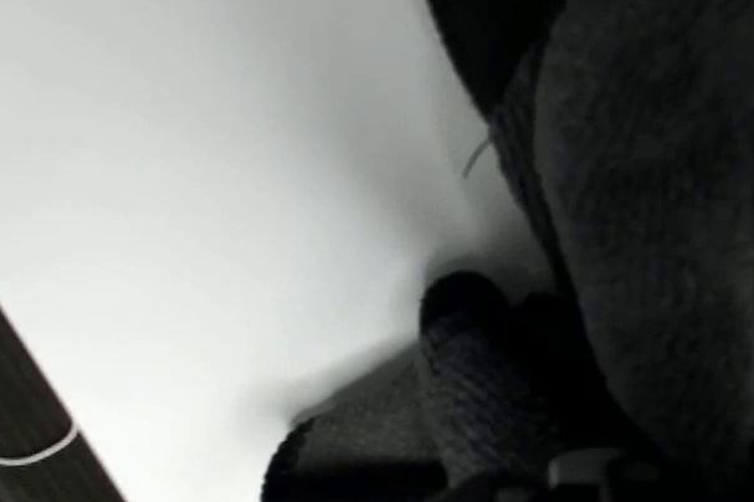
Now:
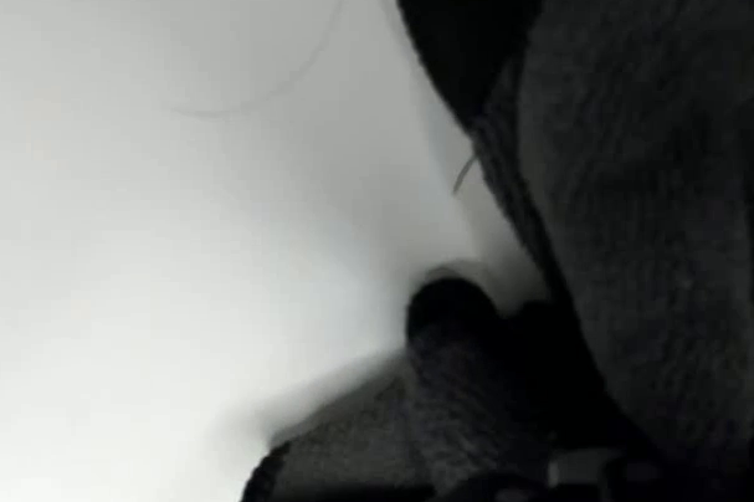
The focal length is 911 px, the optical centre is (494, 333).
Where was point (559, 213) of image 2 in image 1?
moved
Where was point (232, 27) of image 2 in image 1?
out of view
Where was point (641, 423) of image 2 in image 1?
on the gripper
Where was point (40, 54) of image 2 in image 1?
out of view
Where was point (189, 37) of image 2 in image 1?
out of view
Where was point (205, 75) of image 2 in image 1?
out of view
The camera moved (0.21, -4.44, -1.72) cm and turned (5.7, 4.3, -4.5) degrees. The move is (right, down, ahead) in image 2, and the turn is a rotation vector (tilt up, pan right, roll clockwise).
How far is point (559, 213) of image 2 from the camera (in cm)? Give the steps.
Match in image 1: it moved, so can't triangulate
Depth ≈ 14.0 cm
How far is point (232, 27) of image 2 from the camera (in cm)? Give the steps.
Match in image 1: out of view, so can't triangulate
Depth ≈ 16.2 cm
